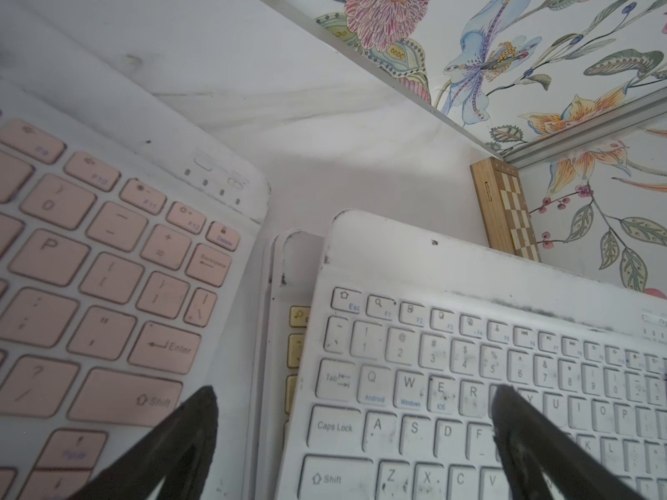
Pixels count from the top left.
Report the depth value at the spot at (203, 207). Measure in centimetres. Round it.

approx. 13 centimetres

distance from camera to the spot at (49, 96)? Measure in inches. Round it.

approx. 4 inches

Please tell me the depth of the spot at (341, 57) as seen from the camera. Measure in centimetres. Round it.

approx. 23 centimetres

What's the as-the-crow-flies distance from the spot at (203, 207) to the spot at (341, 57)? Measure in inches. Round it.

approx. 7 inches

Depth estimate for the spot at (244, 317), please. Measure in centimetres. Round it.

approx. 14 centimetres

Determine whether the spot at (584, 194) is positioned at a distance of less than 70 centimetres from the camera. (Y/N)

Y

